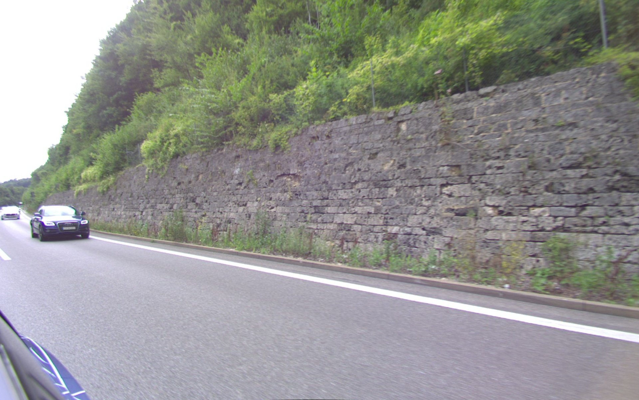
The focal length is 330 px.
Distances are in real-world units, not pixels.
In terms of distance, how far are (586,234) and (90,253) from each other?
13272 millimetres

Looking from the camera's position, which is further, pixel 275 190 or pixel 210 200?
pixel 210 200

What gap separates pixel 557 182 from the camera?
583 cm

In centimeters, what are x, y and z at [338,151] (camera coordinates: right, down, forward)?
(67, -129, 934)

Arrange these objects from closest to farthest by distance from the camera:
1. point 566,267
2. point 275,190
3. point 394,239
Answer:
point 566,267 < point 394,239 < point 275,190

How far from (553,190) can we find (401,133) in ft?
11.3

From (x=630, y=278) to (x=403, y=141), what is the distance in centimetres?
479

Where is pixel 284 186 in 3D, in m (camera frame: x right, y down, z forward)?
(-0.98, -0.40, 10.59)

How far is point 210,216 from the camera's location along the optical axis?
13.0 m

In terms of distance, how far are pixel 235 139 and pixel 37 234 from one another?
12306 mm

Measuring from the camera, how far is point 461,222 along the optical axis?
22.0 feet

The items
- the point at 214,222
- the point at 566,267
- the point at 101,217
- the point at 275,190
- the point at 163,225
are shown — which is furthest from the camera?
the point at 101,217

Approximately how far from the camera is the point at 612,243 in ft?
17.0

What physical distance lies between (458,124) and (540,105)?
1484 millimetres

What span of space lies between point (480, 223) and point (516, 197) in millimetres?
788

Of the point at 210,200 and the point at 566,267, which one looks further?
the point at 210,200

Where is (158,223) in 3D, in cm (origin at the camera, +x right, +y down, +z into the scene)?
(-766, 117, 1628)

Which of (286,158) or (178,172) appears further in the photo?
(178,172)

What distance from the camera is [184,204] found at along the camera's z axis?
14.8 m

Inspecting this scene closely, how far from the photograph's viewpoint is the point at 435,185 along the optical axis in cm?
730

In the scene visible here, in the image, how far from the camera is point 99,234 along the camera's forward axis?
18669mm

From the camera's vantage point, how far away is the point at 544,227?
5831 millimetres

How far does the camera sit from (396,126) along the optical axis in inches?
330
